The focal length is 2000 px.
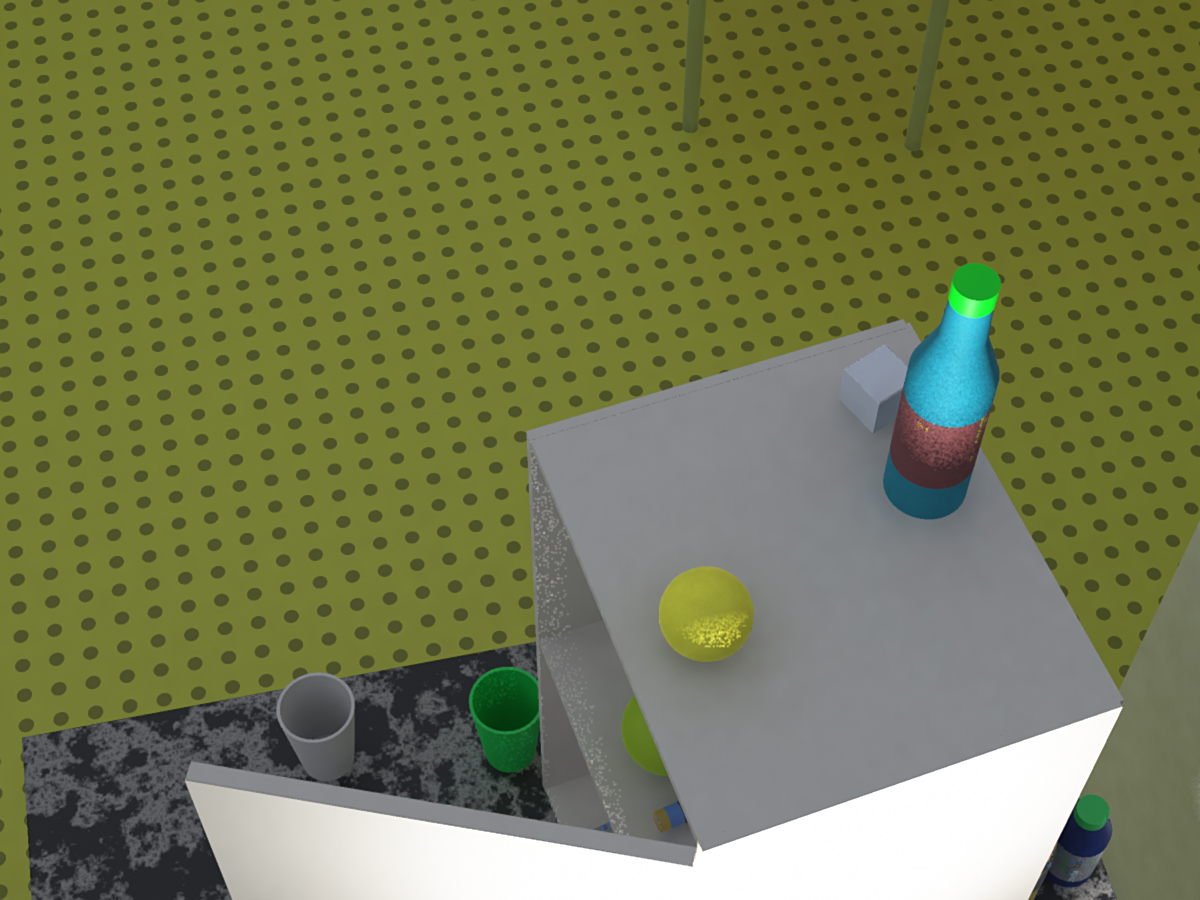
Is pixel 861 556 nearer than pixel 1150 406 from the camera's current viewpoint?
Yes

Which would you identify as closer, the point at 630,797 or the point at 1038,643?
the point at 1038,643

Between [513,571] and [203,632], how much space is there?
0.455m

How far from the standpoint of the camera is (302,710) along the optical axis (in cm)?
194.8

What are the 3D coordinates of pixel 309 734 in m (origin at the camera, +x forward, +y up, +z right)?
(1.982, -0.281, -0.287)

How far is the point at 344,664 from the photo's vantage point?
285.5 centimetres

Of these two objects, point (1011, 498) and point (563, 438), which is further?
point (1011, 498)

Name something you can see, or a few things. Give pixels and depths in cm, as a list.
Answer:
- bottle [1081, 842]: 183.9 cm

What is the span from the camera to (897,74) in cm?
350.5

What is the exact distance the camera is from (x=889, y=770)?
1.311 m

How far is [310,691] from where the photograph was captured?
193.3 cm

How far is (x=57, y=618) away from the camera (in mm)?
2895

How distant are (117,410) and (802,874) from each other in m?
1.965

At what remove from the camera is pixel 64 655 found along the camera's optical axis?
112.65 inches

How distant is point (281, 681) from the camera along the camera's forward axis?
2840mm

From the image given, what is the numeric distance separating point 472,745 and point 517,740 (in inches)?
4.16

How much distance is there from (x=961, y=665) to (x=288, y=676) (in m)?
1.649

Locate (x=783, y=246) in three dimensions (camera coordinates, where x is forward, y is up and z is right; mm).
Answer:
(3287, 334, 301)
